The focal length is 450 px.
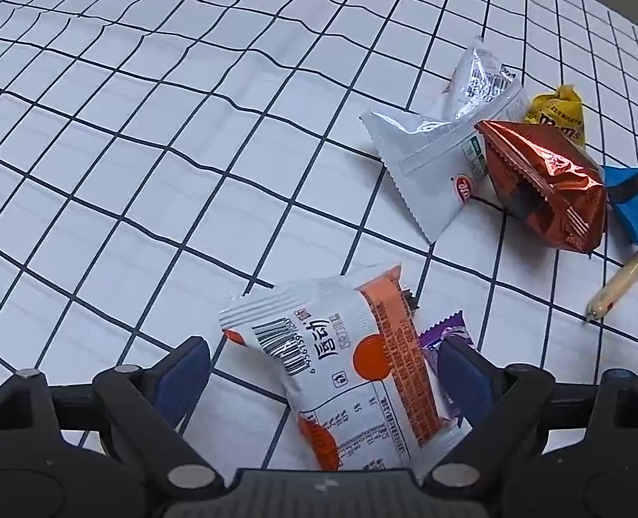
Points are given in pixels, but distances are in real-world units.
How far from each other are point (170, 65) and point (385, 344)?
220mm

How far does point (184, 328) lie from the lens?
0.194m

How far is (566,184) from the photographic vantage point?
0.604 ft

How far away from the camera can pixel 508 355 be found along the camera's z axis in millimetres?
207

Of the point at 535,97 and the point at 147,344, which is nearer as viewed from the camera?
the point at 147,344

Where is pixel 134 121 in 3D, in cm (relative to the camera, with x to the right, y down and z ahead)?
(-10.8, -7.9, 23.9)

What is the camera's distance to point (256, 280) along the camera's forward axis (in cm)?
20.9

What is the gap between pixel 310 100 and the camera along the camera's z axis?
0.260m

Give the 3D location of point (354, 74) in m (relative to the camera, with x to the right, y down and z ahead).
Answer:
(0.023, -0.120, 0.276)

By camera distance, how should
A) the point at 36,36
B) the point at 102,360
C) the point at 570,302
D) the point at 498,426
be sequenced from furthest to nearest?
the point at 36,36
the point at 570,302
the point at 102,360
the point at 498,426

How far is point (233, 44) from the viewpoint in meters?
0.274

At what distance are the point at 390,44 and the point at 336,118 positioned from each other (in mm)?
91

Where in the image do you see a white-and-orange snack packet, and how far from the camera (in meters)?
[354, 365], 0.158 meters

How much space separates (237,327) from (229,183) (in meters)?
0.097

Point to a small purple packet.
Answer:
(444,338)

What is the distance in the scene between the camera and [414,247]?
226mm

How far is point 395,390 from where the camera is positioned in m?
0.162

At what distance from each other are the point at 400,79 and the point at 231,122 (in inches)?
4.61

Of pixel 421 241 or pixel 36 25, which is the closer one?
pixel 421 241
